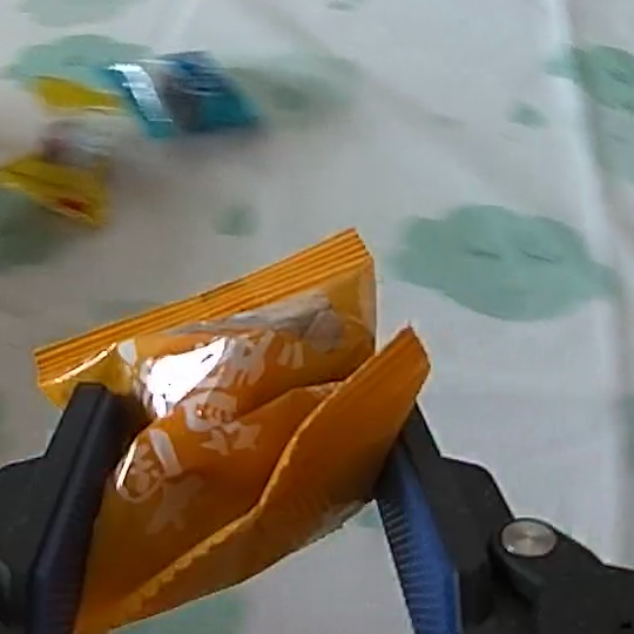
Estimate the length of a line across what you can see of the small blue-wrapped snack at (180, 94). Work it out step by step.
True size ≈ 2.9 cm
Endpoints: (176, 54), (185, 133)
Size in the image = sqrt((185 - 176)^2 + (133 - 54)^2) = 80 px
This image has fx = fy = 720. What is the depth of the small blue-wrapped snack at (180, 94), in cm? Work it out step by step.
Distance from the camera = focal length * true size / size in the image = 720 * 2.9 / 80 = 26.1 cm
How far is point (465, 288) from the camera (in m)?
0.214
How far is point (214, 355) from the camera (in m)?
0.104
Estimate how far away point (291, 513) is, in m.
0.091
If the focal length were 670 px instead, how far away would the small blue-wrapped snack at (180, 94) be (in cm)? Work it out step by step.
Distance from the camera = focal length * true size / size in the image = 670 * 2.9 / 80 = 24.3 cm
